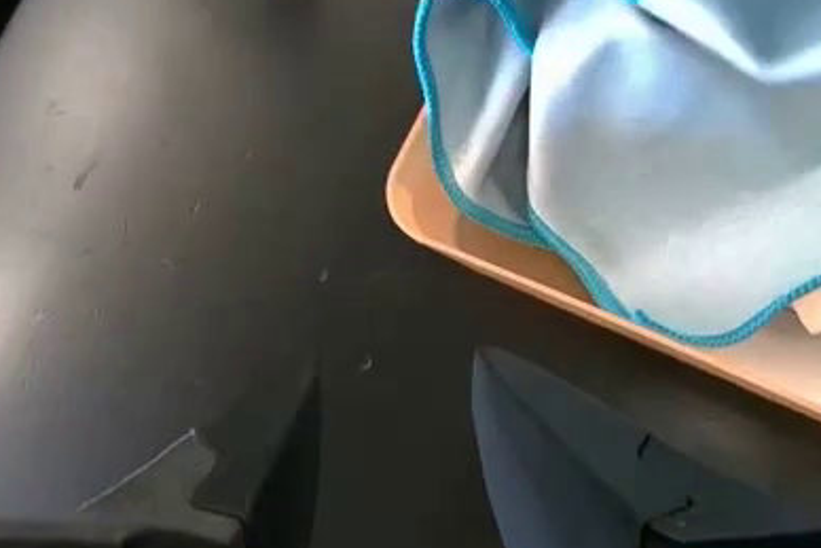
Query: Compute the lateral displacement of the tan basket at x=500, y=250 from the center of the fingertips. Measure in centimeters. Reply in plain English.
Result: The lateral offset of the tan basket at x=500, y=250 from the gripper fingertips is 3.9 centimeters right.
